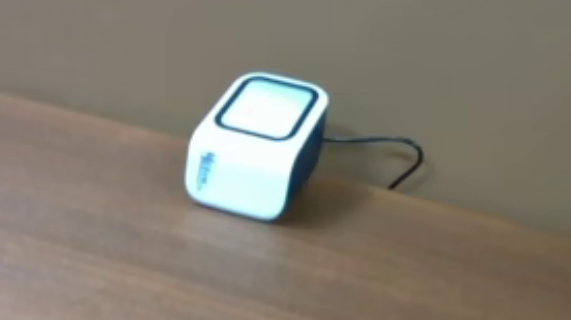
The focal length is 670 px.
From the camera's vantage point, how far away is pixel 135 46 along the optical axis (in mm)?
726

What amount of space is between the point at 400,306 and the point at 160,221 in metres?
0.206

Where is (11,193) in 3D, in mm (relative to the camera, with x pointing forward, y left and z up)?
(577, 215, -28)

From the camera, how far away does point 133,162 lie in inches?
25.83

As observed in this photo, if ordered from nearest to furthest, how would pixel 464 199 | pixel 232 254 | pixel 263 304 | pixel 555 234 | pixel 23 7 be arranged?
pixel 263 304, pixel 232 254, pixel 555 234, pixel 464 199, pixel 23 7

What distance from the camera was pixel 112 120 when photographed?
74.9cm

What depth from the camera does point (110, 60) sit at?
742 millimetres

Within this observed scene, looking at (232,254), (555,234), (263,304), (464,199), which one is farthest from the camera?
(464,199)

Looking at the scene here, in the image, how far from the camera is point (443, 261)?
20.77 inches

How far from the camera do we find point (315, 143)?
0.602m

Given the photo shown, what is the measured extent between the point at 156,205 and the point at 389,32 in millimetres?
257

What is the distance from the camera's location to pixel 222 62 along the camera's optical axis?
0.693m

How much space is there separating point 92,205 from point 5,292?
0.429 ft

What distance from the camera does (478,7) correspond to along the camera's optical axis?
0.578 metres

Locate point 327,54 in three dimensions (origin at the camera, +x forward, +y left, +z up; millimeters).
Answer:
(647, -43, 100)

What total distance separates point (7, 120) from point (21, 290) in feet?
1.020

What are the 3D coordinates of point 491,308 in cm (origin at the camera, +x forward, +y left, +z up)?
(47.1, -15.1, -10.9)

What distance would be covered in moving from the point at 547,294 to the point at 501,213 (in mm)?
140

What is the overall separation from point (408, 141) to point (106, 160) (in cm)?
28.2

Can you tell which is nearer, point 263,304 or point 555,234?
point 263,304

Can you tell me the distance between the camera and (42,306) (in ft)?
1.435

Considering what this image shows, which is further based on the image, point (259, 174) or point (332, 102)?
point (332, 102)
